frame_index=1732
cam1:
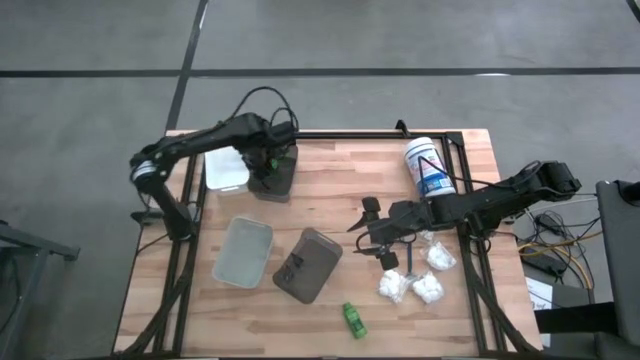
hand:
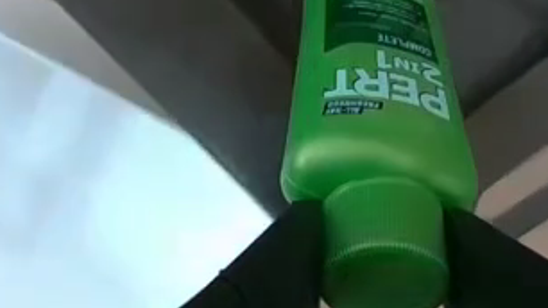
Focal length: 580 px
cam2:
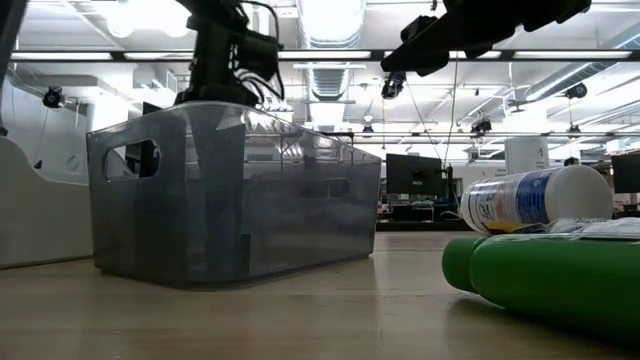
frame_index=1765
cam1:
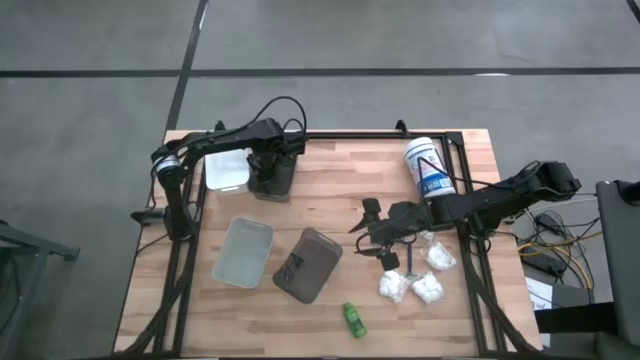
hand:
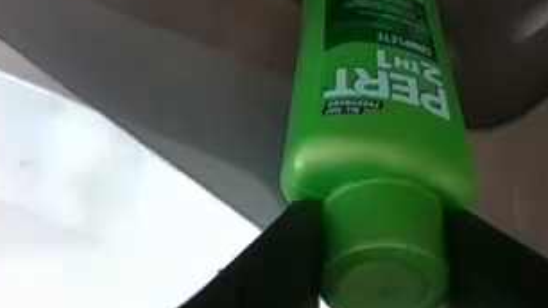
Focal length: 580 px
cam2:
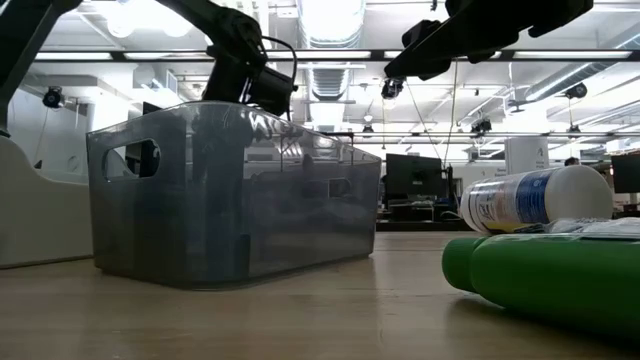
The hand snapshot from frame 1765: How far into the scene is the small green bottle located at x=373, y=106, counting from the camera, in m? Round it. Approx. 0.11 metres
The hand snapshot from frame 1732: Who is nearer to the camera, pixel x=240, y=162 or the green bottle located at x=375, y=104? The green bottle located at x=375, y=104
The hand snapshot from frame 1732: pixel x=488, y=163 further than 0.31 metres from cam No
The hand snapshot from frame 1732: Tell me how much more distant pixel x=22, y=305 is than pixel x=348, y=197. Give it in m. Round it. Approx. 0.13 metres
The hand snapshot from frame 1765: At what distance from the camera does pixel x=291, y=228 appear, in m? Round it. Approx. 0.09 metres
